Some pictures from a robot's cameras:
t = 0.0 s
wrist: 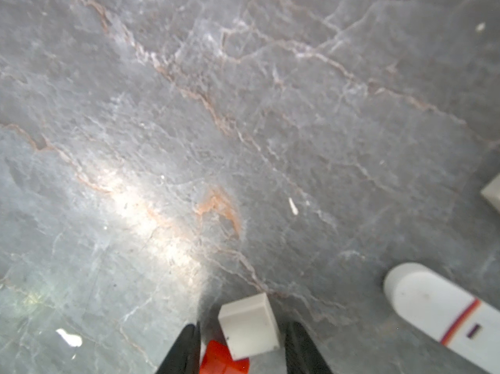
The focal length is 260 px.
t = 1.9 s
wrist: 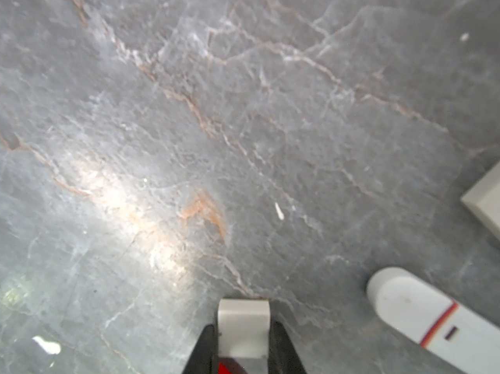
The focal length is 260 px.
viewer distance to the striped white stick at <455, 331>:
0.085 m
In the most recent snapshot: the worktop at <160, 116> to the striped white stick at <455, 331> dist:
0.114 m
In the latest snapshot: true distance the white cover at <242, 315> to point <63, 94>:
0.092 m
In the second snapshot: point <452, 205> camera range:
0.086 m
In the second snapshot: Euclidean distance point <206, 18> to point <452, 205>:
0.095 m
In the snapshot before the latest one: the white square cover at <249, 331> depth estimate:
0.091 m
